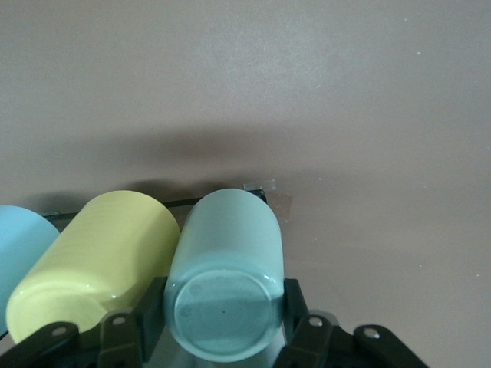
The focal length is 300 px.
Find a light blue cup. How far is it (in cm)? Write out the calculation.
Position in the image: (224, 287)
Opposite edges: (169, 275), (283, 275)
Size in the image = 283 - 169 = 114 px
True size ≈ 5.4 cm
Depth = focal length · true size / size in the image = 300 · 5.4 / 114 = 14.2 cm
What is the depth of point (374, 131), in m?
0.274
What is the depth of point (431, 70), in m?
0.261
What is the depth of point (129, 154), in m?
0.270
